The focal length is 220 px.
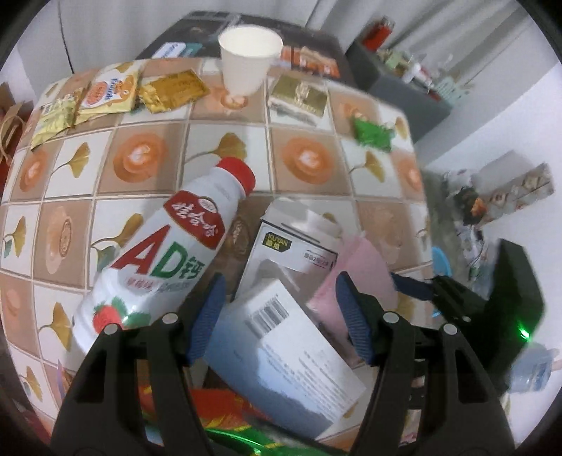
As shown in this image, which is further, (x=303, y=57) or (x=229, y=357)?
(x=303, y=57)

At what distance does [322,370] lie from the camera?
125 mm

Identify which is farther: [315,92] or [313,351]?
[315,92]

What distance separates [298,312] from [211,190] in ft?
0.344

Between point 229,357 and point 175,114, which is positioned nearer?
point 229,357

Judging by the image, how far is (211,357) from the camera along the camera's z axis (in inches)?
4.23

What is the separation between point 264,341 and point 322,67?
566 mm

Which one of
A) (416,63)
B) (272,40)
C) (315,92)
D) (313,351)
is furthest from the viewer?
(416,63)

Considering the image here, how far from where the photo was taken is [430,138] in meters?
1.027

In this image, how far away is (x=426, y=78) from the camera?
2.179ft

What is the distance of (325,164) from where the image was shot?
0.840ft

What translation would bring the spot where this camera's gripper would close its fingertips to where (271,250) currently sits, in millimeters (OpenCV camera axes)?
(-8, -13, 41)

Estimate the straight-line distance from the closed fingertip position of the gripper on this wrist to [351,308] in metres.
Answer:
0.051

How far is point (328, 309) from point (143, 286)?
0.126 metres

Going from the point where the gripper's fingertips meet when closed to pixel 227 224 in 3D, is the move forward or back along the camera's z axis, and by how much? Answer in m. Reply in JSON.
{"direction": "forward", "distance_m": 0.030}

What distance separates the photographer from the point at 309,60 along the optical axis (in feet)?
1.393

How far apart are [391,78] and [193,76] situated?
75.4 centimetres

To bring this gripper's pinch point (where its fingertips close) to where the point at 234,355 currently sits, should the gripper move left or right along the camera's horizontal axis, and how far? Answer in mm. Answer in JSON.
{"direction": "left", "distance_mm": 29}

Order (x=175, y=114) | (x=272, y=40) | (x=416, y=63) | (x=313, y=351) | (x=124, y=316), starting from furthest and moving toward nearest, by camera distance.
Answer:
(x=416, y=63), (x=175, y=114), (x=272, y=40), (x=313, y=351), (x=124, y=316)

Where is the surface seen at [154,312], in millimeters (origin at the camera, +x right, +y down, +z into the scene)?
(-82, 57, 113)

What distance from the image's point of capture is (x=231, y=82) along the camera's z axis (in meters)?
0.227

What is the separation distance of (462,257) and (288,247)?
144.9 cm

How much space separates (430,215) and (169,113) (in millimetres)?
1261

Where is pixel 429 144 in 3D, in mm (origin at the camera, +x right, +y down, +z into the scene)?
(924, -492, 1050)

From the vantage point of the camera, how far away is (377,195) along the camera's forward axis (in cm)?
26.8

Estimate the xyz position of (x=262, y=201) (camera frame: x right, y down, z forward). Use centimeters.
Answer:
(-2.0, -2.2, 21.7)

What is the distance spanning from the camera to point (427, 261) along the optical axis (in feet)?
0.867
